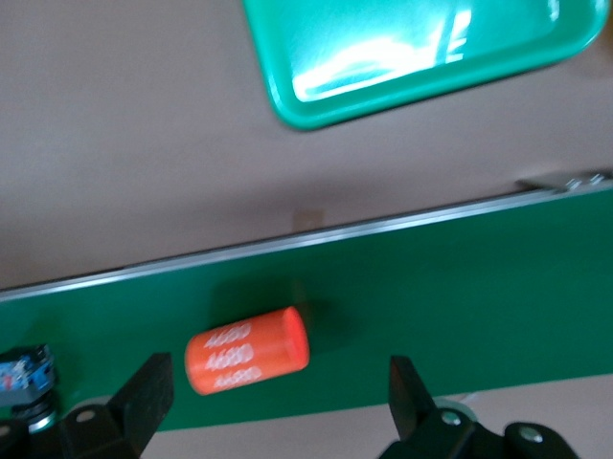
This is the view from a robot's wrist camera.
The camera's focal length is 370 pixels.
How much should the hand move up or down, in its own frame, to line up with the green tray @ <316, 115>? It's 136 mm up.
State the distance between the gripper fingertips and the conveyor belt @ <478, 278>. Something like 173 mm.
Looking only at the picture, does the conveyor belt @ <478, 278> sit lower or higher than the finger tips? The conveyor belt @ <478, 278> is higher in the picture.
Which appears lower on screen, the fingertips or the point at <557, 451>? The point at <557, 451> is lower in the image.
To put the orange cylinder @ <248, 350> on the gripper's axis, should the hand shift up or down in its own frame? You'd move down.
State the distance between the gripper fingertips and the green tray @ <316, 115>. Something like 203 mm.
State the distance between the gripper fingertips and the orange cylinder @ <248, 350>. Something like 97 mm.
